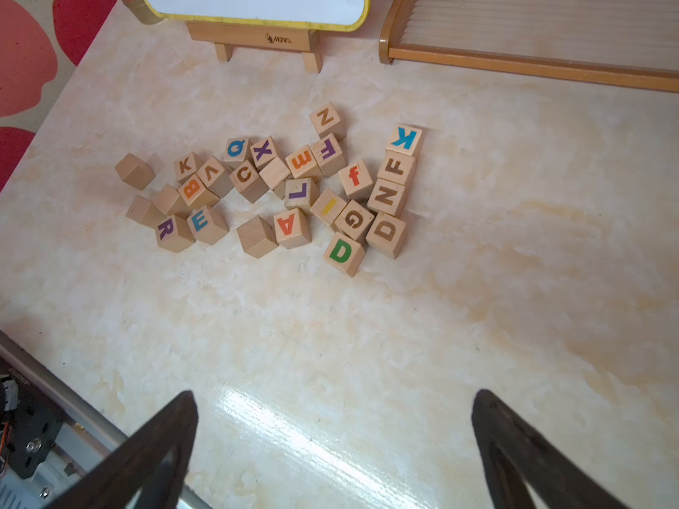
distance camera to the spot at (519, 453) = 8cm
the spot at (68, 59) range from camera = 52cm
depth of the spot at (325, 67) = 38cm
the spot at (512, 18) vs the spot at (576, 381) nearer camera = the spot at (576, 381)
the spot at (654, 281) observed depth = 24cm
